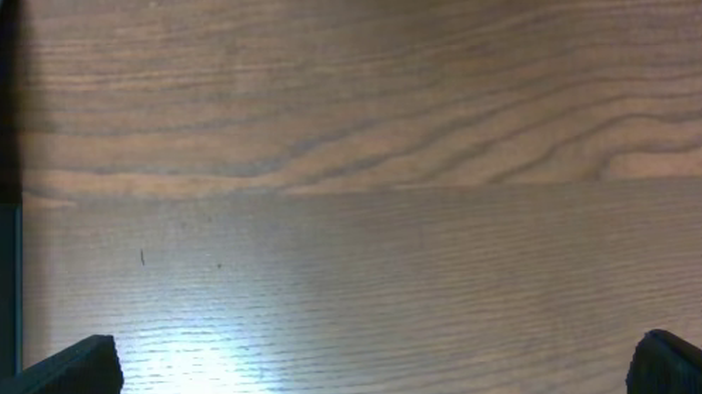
> Taking depth into account, what's the distance between the surface at (421, 198) and the surface at (444, 374)?
Straight line: 12.4 centimeters.
> Can you estimate how far the surface at (175, 12) is from the surface at (50, 205)?
Roughly 15.8 centimeters in a straight line.
> the depth at the surface at (137, 79)?
Approximately 30.8 centimeters.
> Now find how far the surface at (397, 124) is from the surface at (321, 160).
Best guess: 5.7 centimeters.
> In this picture, how far from the camera is the surface at (175, 12)?
30.9 centimeters.
> Check whether the distance from the camera to the surface at (50, 205) exceeds 14 centimeters. (Y/N)
Y.
> What's the distance to the surface at (421, 198) from the camera position?
Maybe 31.7 centimeters.
> Quick one: depth of the surface at (444, 374)?
Roughly 31.7 centimeters.
